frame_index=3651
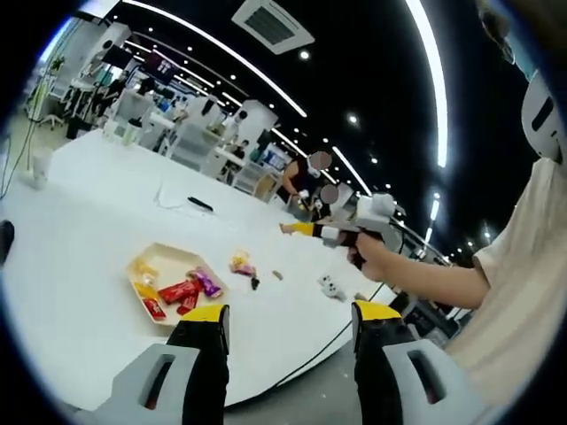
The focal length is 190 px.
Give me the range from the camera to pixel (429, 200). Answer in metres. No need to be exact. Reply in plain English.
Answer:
The camera is 3.9 m from pixel (429, 200).
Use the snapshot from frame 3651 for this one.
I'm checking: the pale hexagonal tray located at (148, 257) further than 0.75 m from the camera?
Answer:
no
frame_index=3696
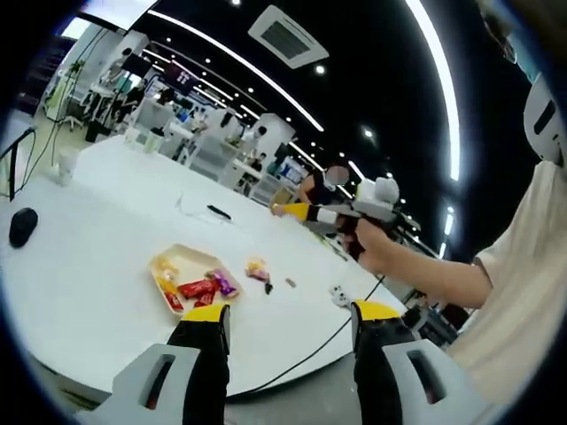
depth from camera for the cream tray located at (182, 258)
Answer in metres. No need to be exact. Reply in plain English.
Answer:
Close to 0.4 m.
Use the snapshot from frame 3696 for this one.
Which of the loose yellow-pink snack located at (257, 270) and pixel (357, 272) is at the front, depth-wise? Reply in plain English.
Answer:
Closer: the loose yellow-pink snack located at (257, 270)
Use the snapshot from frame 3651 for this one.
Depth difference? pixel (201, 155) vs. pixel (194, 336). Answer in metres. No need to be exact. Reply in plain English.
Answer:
Looks like 1.8 m.
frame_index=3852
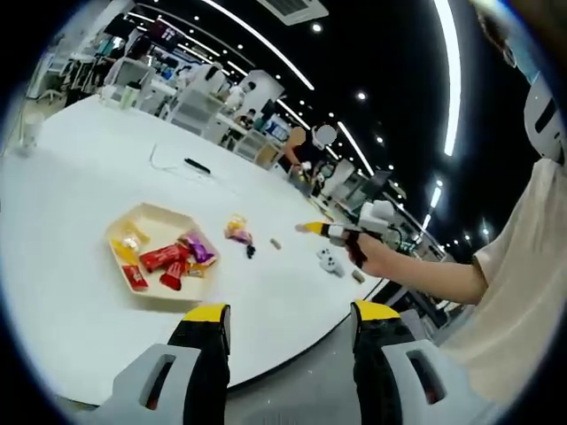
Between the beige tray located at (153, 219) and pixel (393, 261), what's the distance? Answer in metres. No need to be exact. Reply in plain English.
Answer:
0.5 m or so.
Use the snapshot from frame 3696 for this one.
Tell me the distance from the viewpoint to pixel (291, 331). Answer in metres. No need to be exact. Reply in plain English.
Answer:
I'd say 0.4 m.
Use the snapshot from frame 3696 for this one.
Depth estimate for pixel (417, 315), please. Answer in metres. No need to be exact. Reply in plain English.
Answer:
Approximately 2.4 m.
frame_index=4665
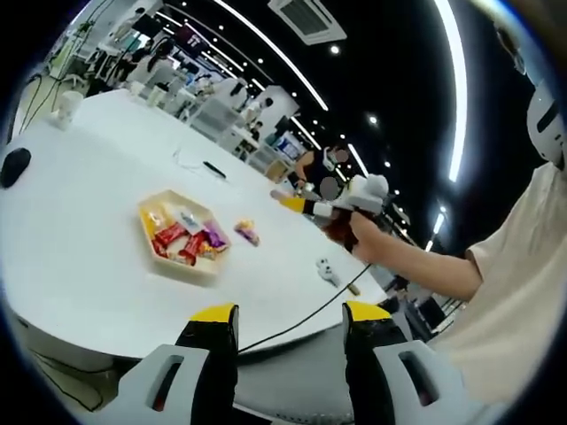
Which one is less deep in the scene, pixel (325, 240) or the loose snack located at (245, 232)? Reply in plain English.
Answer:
That's the loose snack located at (245, 232).
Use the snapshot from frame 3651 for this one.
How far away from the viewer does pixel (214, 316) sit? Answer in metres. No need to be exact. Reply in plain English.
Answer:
Close to 0.1 m.
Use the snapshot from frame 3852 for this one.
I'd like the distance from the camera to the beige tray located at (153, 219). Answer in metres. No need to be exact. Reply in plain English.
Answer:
I'd say 0.3 m.
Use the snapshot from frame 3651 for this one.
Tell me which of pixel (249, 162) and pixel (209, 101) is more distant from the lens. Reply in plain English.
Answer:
Pixel (249, 162) is more distant.
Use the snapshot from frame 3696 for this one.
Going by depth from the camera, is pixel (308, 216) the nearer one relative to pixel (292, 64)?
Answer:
yes
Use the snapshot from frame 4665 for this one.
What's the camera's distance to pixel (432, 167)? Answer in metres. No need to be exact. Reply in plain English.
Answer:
Approximately 2.8 m.
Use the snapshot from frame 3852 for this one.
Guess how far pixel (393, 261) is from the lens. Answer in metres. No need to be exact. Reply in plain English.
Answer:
That's 0.3 m.
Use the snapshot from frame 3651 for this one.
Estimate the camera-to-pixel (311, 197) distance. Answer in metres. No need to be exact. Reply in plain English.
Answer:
Somewhere near 1.9 m.
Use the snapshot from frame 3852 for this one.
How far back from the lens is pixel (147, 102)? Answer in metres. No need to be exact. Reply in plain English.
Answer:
Depth: 1.5 m.
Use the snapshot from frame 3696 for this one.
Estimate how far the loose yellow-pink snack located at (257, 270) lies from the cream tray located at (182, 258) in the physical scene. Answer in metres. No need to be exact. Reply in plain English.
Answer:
approx 0.2 m
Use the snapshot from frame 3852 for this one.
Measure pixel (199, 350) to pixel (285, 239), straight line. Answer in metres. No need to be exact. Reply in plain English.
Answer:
Close to 0.6 m.
